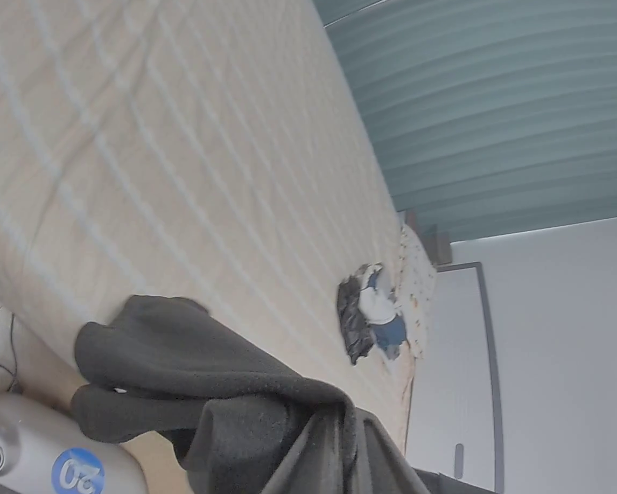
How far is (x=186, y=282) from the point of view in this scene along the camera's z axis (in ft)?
1.318

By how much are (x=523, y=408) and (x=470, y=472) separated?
37.2 centimetres

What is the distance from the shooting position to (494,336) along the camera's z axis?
1.219 meters

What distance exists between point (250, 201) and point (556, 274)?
70.39 inches

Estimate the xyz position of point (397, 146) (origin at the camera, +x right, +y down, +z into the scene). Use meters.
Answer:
(0.567, -0.662, 1.717)

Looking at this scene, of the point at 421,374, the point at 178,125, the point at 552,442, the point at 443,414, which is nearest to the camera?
the point at 178,125

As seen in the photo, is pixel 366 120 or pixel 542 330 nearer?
pixel 542 330

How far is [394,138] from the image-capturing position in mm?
1690

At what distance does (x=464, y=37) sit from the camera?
1.178m

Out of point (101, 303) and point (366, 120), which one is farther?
point (366, 120)

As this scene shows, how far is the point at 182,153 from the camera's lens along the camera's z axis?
43.2 cm

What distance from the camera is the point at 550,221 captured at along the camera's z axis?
1578mm

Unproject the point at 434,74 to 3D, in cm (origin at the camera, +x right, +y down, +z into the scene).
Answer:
(68.9, -100.7, 136.6)

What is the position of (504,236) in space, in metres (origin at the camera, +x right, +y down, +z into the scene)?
(1.441, -0.103, 1.763)

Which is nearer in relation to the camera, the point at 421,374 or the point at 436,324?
the point at 421,374

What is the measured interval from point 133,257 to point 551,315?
5.736ft

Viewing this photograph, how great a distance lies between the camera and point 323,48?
1077 mm

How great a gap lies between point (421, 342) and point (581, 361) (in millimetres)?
829

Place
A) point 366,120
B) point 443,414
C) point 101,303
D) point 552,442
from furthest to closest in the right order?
point 366,120
point 443,414
point 552,442
point 101,303

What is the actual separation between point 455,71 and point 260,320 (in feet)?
5.440

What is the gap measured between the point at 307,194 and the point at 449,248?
1566 millimetres

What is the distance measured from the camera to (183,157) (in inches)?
17.06

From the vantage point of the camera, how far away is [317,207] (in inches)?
31.25
